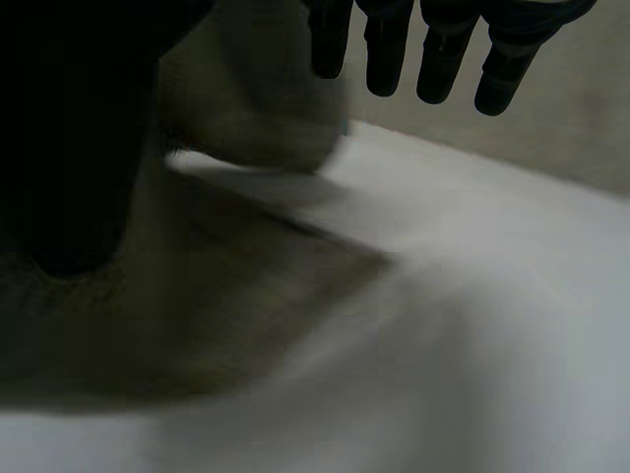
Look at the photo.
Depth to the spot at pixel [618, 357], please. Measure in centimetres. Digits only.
19.3
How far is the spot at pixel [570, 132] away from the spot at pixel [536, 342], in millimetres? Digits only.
460
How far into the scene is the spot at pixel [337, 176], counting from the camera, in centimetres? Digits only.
41.4
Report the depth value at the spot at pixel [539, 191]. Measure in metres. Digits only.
0.468
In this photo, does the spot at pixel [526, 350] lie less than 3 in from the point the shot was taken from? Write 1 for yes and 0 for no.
0
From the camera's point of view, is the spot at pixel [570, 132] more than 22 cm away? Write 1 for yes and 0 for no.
1
